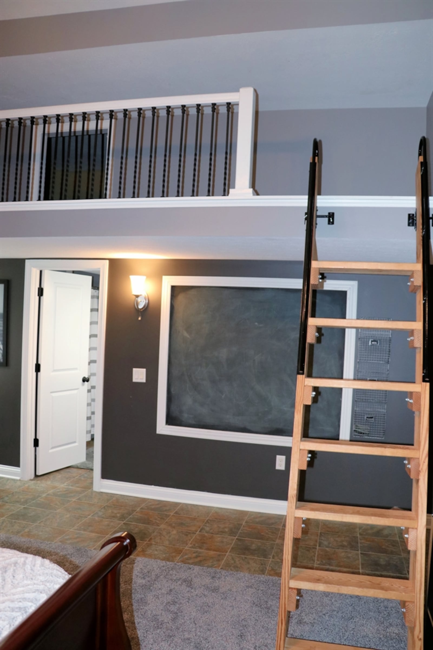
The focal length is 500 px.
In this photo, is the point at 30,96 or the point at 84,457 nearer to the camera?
the point at 30,96

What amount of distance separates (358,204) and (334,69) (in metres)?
1.57

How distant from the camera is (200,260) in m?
4.64

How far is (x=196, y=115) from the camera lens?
164 inches

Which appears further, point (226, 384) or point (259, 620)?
point (226, 384)

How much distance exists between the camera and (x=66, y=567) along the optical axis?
130 inches

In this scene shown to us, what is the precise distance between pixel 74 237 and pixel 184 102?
125cm

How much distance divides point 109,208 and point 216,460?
2424 mm

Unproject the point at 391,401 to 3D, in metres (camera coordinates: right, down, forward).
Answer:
(1.48, 0.65, 4.26)

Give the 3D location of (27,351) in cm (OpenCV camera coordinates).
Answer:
(-192, 27, 510)

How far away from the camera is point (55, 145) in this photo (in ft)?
14.0

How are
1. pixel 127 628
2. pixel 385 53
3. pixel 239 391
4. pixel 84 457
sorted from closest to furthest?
pixel 127 628 → pixel 385 53 → pixel 239 391 → pixel 84 457

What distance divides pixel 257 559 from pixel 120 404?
1.97m

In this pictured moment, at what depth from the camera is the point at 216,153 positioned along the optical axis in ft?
15.1

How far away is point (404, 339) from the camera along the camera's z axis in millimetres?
4223

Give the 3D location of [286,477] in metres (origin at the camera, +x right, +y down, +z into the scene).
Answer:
(0.62, 1.34, 4.43)

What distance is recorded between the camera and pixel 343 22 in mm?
3541

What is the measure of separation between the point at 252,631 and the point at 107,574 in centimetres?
137

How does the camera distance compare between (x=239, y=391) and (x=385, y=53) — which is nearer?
(x=385, y=53)

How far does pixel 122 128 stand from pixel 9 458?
3518 millimetres

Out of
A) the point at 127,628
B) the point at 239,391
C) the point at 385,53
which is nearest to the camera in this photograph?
the point at 127,628

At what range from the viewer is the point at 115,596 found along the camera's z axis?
1771 mm

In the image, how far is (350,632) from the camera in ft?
9.04
